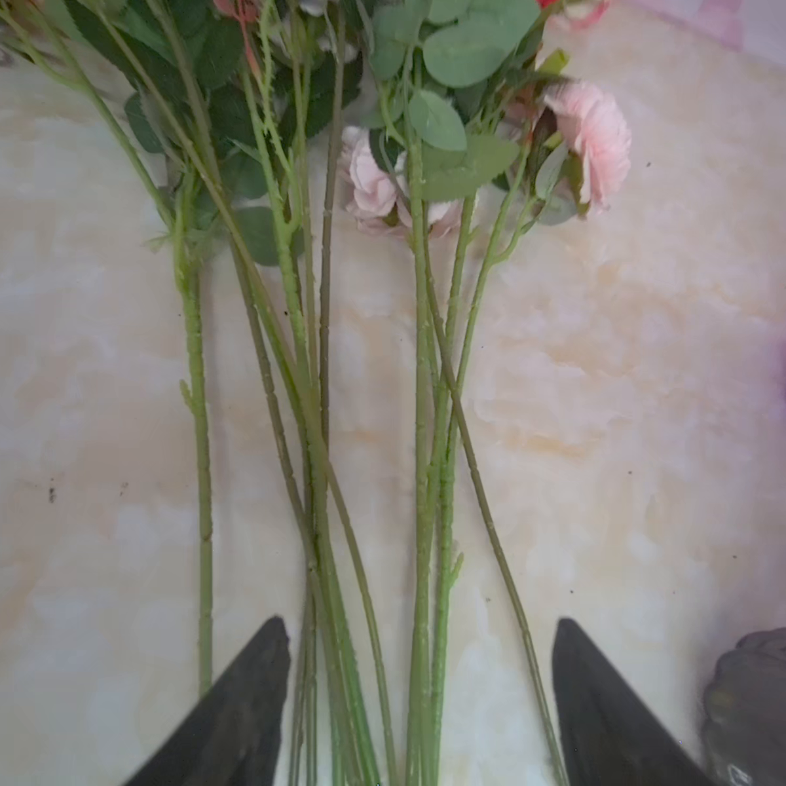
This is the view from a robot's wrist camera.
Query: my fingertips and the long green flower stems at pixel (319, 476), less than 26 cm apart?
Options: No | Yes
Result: Yes
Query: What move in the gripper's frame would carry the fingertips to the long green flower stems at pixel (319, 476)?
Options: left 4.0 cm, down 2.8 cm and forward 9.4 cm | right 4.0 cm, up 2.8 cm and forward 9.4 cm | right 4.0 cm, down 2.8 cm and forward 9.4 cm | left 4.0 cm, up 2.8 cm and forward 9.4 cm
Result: left 4.0 cm, down 2.8 cm and forward 9.4 cm
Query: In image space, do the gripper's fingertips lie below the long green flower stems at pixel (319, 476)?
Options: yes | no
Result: yes
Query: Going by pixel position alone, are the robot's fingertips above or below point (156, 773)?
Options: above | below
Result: above
